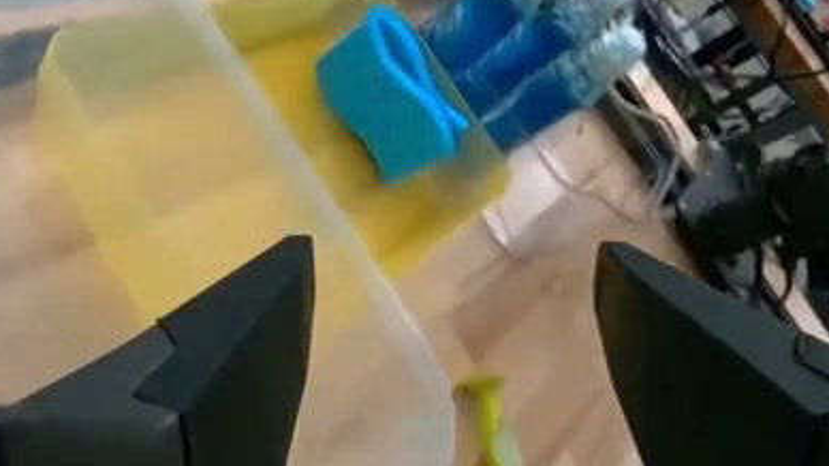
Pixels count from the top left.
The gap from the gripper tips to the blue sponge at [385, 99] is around 37.3 cm.
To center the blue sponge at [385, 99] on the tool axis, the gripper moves 2.6 cm to the left and 7.2 cm down.
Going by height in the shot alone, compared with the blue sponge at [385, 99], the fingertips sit lower.
